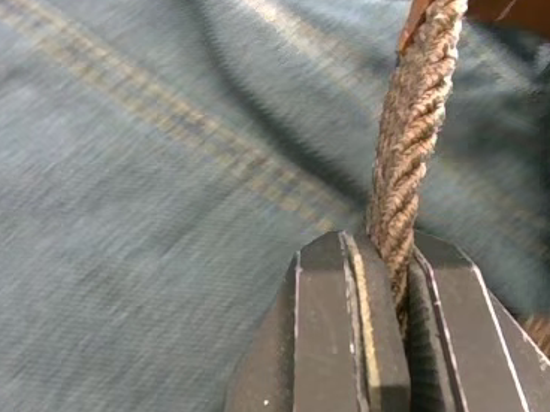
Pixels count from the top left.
> Need the farther of the dark-brown braided belt located at column 416, row 123 and the point at column 144, row 308 from the camera.
The point at column 144, row 308.
> does the point at column 78, row 27 sit closer to the lens than the point at column 214, row 375 does
No.
> Give me the range from the camera to the point at column 75, row 96.
15.9 cm.
